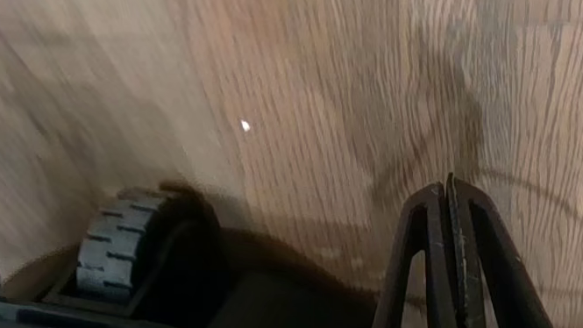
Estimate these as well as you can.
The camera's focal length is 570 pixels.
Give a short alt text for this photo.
Gripper and treaded wheel over a wood-grain surface

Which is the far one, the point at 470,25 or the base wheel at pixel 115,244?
the base wheel at pixel 115,244

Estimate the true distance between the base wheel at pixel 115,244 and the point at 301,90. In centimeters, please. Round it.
20 cm

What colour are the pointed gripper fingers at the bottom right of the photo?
The gripper fingers are black.

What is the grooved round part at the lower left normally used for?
Rolling along the ground

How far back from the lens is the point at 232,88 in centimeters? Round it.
48 cm

